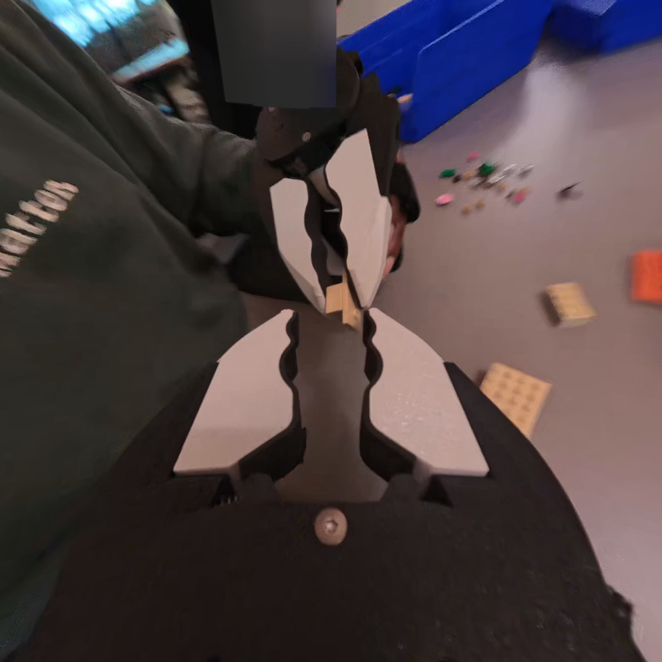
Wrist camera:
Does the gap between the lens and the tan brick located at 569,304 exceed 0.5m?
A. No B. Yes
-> A. No
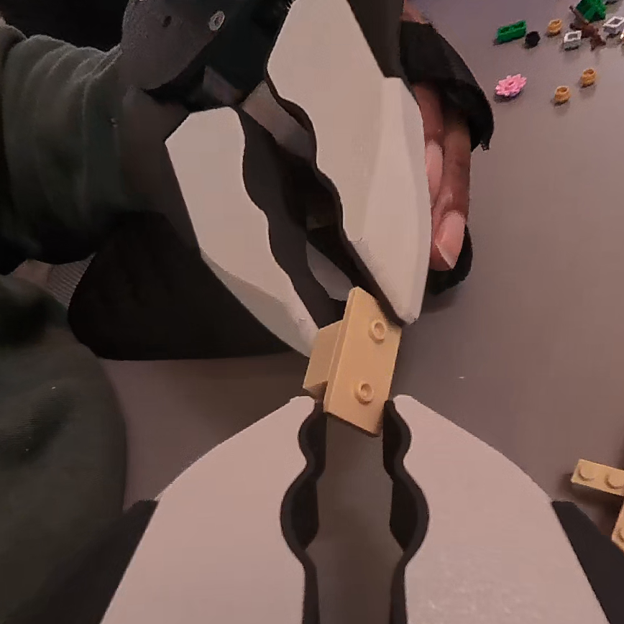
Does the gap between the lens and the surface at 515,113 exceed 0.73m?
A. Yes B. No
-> B. No
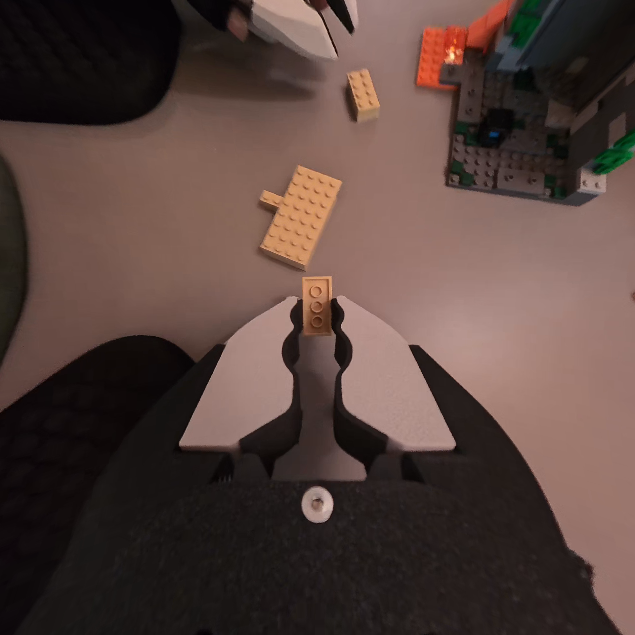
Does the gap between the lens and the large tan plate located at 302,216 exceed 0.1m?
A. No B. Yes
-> B. Yes
